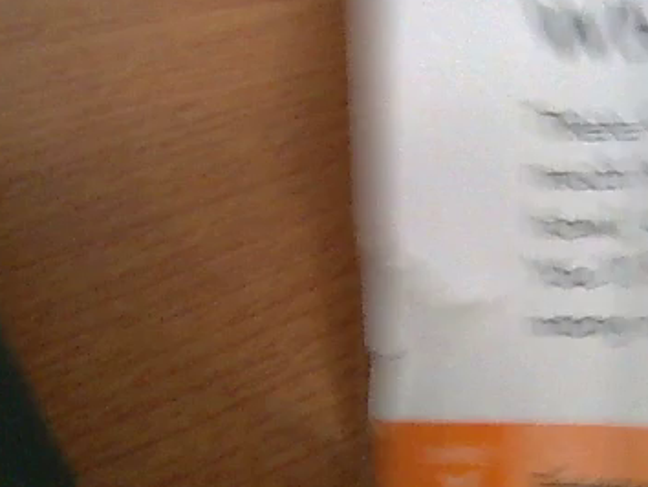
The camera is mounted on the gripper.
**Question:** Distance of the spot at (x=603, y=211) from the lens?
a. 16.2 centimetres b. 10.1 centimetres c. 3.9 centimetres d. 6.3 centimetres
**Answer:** b

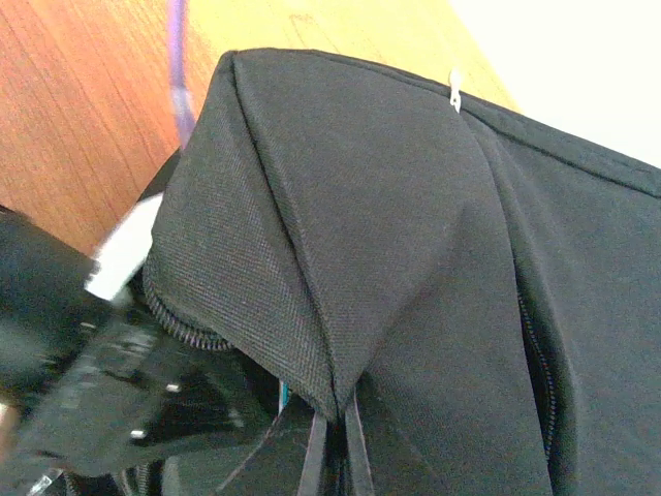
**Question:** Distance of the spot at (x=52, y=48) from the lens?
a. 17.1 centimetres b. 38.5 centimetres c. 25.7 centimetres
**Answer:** c

